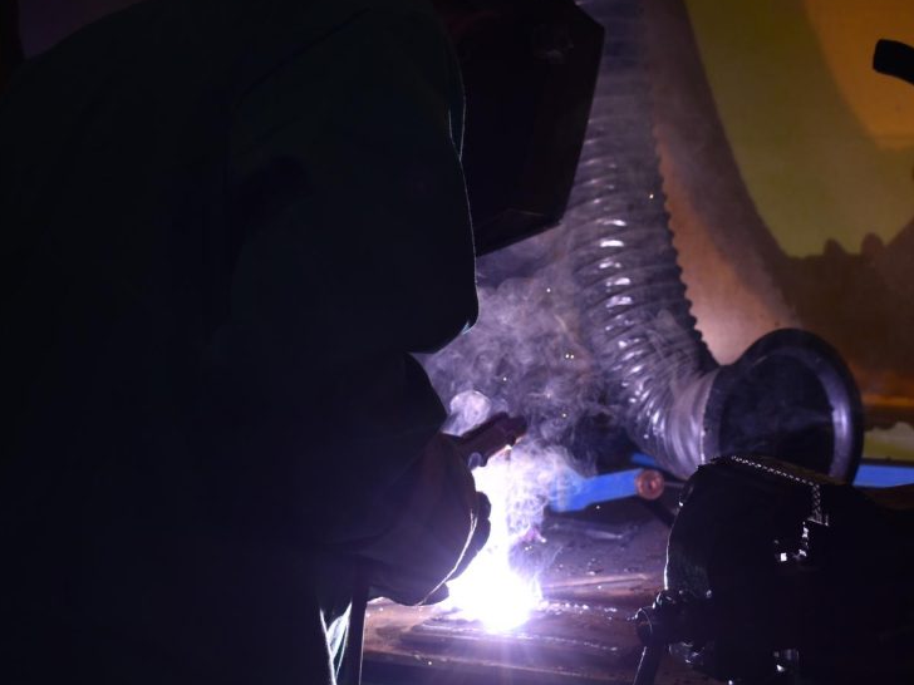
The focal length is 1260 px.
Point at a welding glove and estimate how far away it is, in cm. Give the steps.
Position in the image: (427, 527)
Endpoints: (397, 601), (458, 451)
Span in pixels = √((458 - 397)² + (601 - 451)²) = 162 px
Physical span ≈ 15.0 cm
Distance from the camera = focal length × physical span / span in pixels = 1260 × 15.0 / 162 = 116.7 cm
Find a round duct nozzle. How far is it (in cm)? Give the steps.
Position in the image: (787, 405)
Endpoints: (709, 387), (860, 422)
Span in pixels = √((860 - 709)² + (422 - 387)²) = 155 px
Physical span ≈ 21.0 cm
Distance from the camera = focal length × physical span / span in pixels = 1260 × 21.0 / 155 = 170.7 cm
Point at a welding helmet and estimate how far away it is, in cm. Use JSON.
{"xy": [504, 82], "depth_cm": 137.0}
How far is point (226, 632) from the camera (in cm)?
102.5
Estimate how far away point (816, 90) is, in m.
2.142
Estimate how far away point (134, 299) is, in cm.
102.5
